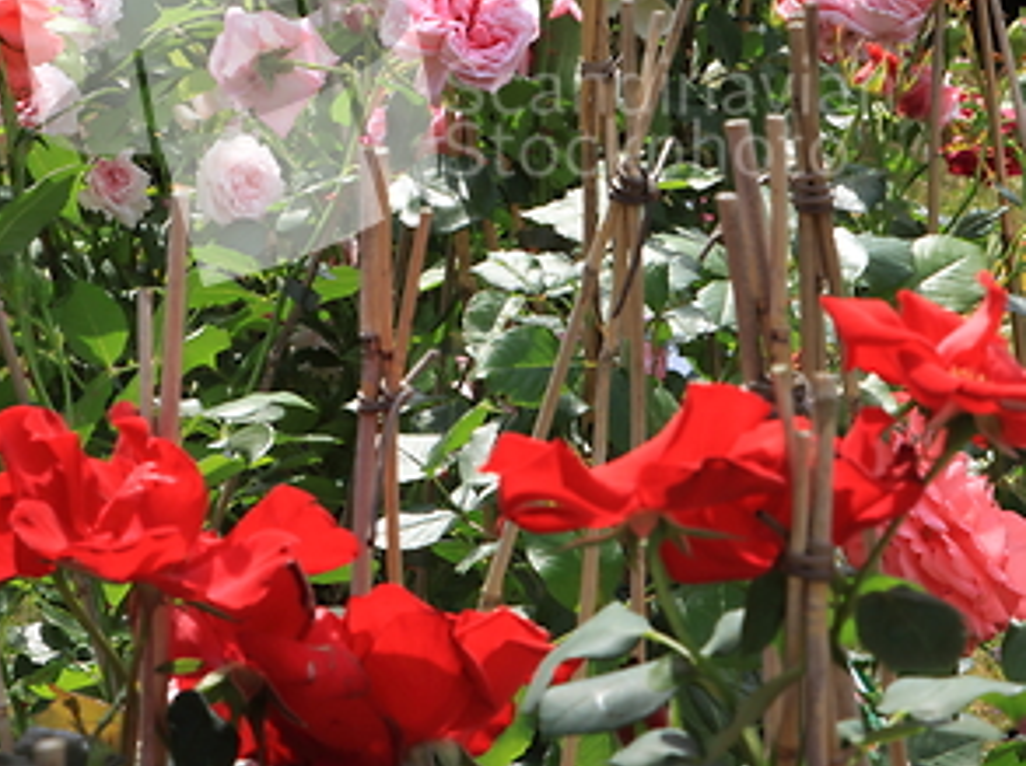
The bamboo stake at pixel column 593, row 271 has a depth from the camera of 1.54 m.
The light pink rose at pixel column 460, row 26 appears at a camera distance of 1.71 m.
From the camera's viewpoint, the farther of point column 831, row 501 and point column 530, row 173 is point column 530, row 173.
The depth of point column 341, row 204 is 1.80 m.
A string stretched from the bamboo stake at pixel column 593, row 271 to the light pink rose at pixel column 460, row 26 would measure 0.22 m.
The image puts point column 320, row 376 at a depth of 1.96 m.
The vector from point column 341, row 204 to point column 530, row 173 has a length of 0.15 m.
